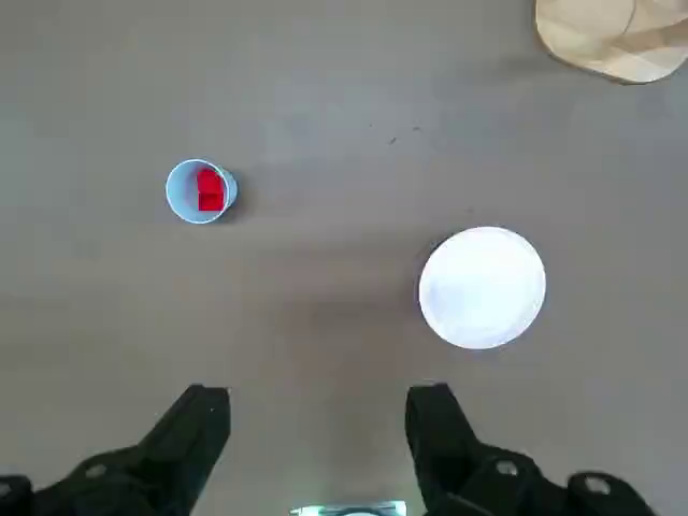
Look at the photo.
| the surface at (x=65, y=214) observed depth (centimetres) | 58.4 |
| the red block @ (x=210, y=191)–the surface at (x=663, y=101) distance (centimetres) | 63.0 |
| depth at the red block @ (x=210, y=191) (centimetres) | 55.6 |
